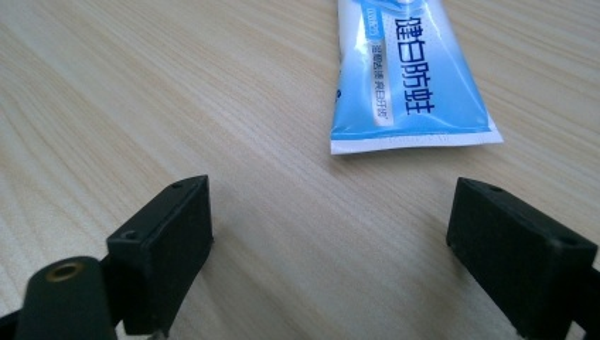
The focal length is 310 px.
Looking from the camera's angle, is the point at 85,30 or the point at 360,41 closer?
the point at 360,41

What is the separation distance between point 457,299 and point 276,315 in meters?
0.055

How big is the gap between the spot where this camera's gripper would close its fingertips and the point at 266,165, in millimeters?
23

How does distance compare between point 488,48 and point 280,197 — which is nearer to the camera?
point 280,197

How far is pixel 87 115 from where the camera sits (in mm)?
127

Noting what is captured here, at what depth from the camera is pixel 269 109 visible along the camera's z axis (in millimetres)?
129

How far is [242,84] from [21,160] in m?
0.090

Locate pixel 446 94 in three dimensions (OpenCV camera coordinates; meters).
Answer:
(0.054, -0.028, 0.113)

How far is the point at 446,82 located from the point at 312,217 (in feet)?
0.232

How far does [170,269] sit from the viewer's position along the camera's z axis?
0.065 m

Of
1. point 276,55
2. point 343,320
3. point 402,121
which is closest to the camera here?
point 343,320

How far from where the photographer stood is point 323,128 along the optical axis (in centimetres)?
12.4

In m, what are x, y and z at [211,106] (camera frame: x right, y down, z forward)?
(-0.037, -0.026, 0.130)

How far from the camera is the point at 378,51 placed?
0.402 feet

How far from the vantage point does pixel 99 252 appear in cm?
10.0

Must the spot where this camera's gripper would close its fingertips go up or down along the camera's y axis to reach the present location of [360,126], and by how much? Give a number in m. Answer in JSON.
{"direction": "up", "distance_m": 0.022}

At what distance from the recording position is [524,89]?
0.134m

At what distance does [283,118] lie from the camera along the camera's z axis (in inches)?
4.98

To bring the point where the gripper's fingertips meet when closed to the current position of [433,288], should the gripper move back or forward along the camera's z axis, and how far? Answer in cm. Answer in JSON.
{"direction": "back", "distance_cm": 1.8}

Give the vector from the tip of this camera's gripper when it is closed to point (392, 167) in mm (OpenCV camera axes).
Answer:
(26, -7, 3)

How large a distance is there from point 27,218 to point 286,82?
0.108m

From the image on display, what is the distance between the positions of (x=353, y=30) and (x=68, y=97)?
0.412 ft

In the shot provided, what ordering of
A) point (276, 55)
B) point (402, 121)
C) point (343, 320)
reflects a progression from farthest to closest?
point (276, 55) > point (402, 121) > point (343, 320)

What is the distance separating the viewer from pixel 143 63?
0.142 meters

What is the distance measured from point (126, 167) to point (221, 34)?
3.16 inches

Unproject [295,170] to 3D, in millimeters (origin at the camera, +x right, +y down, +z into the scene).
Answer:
(-2, 0, 115)

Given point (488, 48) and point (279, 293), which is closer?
point (279, 293)
